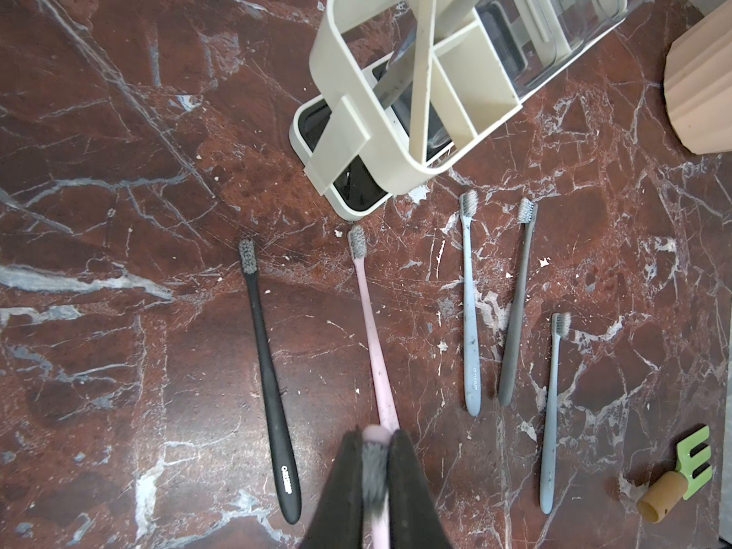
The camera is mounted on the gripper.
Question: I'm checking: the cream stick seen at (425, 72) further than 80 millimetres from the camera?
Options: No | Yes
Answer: Yes

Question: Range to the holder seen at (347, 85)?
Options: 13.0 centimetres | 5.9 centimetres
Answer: 13.0 centimetres

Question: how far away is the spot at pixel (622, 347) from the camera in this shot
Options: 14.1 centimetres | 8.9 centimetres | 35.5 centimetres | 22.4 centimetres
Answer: 35.5 centimetres

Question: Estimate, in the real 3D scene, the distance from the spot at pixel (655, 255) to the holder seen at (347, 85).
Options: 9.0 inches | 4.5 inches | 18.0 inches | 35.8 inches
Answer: 18.0 inches

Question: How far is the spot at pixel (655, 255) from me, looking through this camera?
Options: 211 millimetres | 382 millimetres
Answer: 382 millimetres

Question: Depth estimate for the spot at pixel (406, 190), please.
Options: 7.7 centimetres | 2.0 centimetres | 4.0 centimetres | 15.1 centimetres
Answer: 15.1 centimetres

